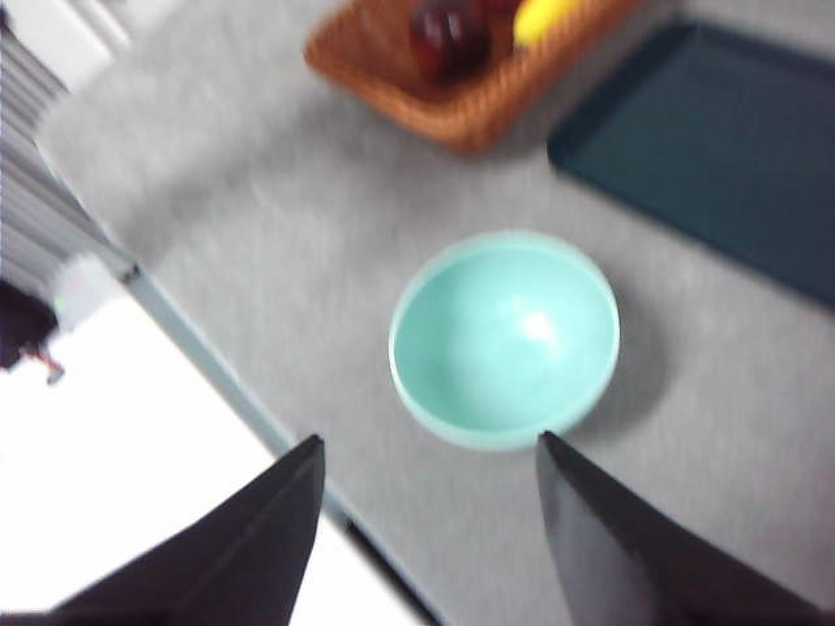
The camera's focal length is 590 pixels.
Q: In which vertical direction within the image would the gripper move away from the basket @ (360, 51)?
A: down
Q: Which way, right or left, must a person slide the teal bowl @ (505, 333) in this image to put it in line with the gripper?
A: left
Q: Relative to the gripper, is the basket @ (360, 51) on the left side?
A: Yes.
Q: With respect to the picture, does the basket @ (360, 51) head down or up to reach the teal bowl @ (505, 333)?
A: down
